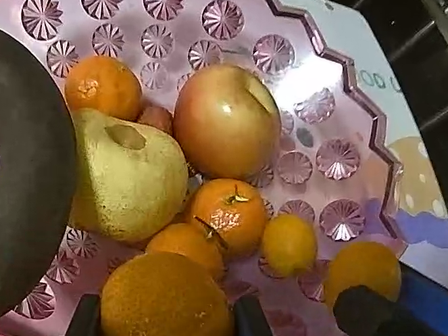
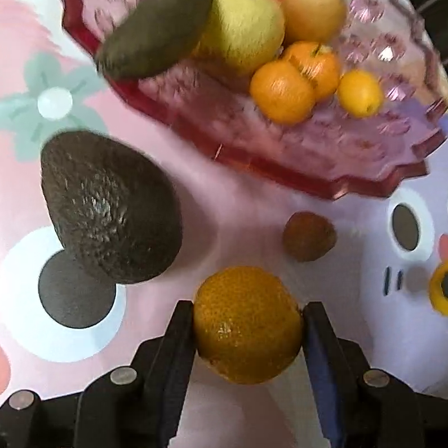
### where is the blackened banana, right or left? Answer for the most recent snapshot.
left

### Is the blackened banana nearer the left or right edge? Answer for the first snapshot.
left

